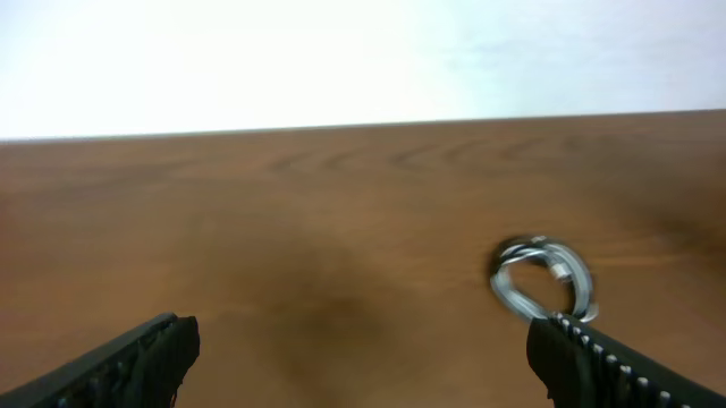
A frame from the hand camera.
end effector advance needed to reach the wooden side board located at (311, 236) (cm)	36.8
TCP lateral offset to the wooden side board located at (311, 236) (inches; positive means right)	-3.0
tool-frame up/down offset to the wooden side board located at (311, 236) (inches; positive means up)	-7.5
